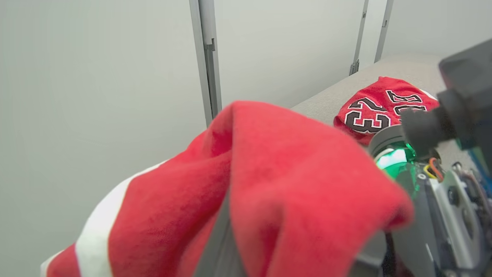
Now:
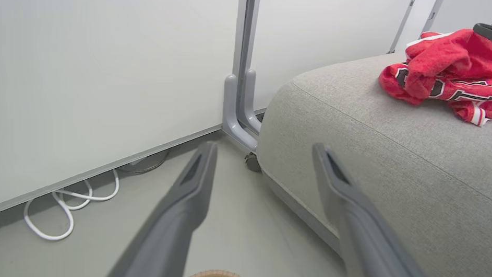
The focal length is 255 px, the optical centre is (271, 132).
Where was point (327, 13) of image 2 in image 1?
[284, 49]
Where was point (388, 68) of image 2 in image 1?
[336, 117]
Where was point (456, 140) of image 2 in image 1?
hidden
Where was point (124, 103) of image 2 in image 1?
[111, 184]
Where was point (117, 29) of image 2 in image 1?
[91, 125]
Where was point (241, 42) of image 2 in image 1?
[209, 99]
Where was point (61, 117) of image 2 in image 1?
[56, 214]
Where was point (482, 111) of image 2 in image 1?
hidden
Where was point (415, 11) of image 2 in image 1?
[369, 21]
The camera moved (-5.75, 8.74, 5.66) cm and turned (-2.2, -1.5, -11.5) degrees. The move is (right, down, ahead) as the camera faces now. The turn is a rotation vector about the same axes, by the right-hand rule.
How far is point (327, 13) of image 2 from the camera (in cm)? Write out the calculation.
Match in image 1: (284, 49)
Lens distortion: small
Corrected for the turn = (284, 49) rotated by (2.2, 1.5, 11.5) degrees = (308, 43)
Shift in y = 43 - 13 = 30 px
Pixels from centre = 43 - 132 = -89 px
Depth = (focal length * move down - pixels from centre * move ahead) / shift = (255 * 8.74 - (-89) * 5.66) / 30 = (2228.7 - (-503.74)) / 30 = 2732.44 / 30 = 91.1 cm
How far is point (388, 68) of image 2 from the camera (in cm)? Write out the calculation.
Match in image 1: (336, 117)
Lens distortion: small
Corrected for the turn = (336, 117) rotated by (2.2, 1.5, 11.5) degrees = (346, 121)
Shift in y = 121 - 68 = 53 px
Pixels from centre = 121 - 132 = -11 px
Depth = (focal length * move down - pixels from centre * move ahead) / shift = (255 * 8.74 - (-11) * 5.66) / 53 = (2228.7 - (-62.26)) / 53 = 2290.96 / 53 = 43.2 cm
